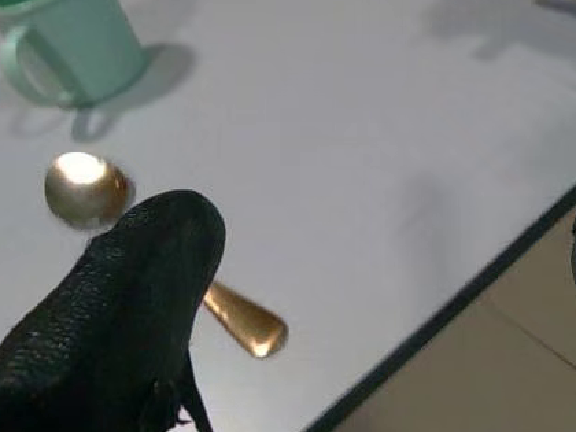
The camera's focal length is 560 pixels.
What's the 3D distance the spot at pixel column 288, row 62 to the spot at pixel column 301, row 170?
10.8 centimeters
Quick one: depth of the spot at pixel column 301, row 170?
29.9 centimeters
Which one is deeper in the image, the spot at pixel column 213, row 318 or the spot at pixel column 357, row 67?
The spot at pixel column 357, row 67
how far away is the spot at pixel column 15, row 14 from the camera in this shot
34.2 centimeters
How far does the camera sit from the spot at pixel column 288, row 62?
37.2 centimeters
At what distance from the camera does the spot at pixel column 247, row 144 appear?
32.3 centimeters
